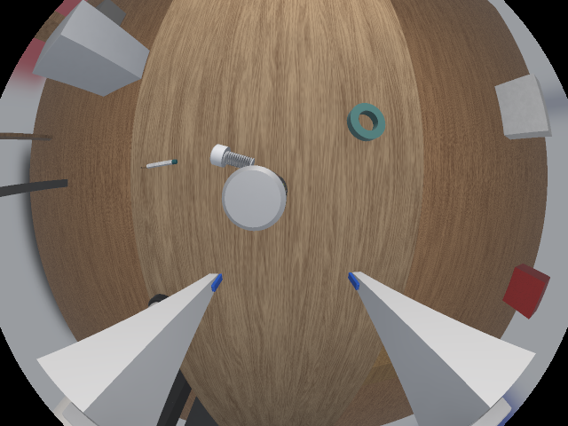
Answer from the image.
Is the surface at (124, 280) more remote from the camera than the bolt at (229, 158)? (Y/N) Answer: Y
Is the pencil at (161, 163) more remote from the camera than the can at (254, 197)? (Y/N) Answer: Y
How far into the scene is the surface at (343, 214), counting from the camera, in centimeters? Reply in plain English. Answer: Seen from the camera, the surface at (343, 214) lies at a depth of 28.1 cm.
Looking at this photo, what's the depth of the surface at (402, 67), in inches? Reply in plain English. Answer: The camera is separated from the surface at (402, 67) by 9.1 in.
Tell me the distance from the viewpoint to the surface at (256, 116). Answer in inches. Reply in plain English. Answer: The distance from the camera to the surface at (256, 116) is 10.2 in.
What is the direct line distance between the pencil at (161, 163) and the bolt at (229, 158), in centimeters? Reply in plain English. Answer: Straight-line distance, the pencil at (161, 163) to the bolt at (229, 158): 13.3 cm.
